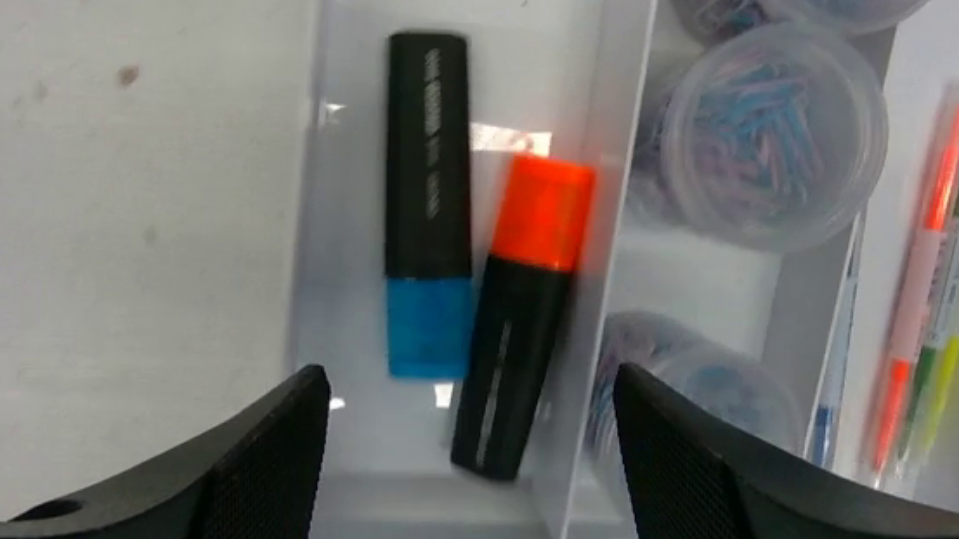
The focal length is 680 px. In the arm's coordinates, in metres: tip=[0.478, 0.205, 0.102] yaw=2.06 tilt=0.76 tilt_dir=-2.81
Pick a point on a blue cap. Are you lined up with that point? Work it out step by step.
Blue cap: pixel (427, 309)
Going straight down, the gripper lands at: (443, 311)
Gap right in the image ≈ -0.005 m
Gap up in the image ≈ 0.001 m
Image right, in the arm's axes = (cos(yaw), sin(yaw)) = (cos(2.06), sin(2.06)) = (-0.470, 0.883)
Image up, in the arm's axes = (-sin(yaw), cos(yaw)) = (-0.883, -0.470)
Move = gap right · image right + gap up · image up = -0.005 · (-0.470, 0.883) + 0.001 · (-0.883, -0.470) = (0.001, -0.005) m
New position = tip + move = (0.478, 0.205) + (0.001, -0.005) = (0.479, 0.200) m
Length of the move = √(0.001² + (-0.005)²) = 0.005 m
Lined up (within 0.02 m)? 0.005 < 0.02, so yes
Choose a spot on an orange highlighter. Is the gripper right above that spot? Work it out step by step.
Orange highlighter: pixel (913, 305)
Going straight down, the gripper lands at: (443, 311)
Gap right in the image ≈ 0.182 m
Gap up in the image ≈ -0.005 m
Image right, in the arm's axes = (cos(yaw), sin(yaw)) = (cos(2.06), sin(2.06)) = (-0.470, 0.883)
Image up, in the arm's axes = (-sin(yaw), cos(yaw)) = (-0.883, -0.470)
Move = gap right · image right + gap up · image up = 0.182 · (-0.470, 0.883) + (-0.005) · (-0.883, -0.470) = (-0.081, 0.163) m
New position = tip + move = (0.478, 0.205) + (-0.081, 0.163) = (0.397, 0.368) m
Length of the move = √((-0.081)² + 0.163²) = 0.182 m
Lined up (within 0.02 m)? 0.182 ≥ 0.02, so no
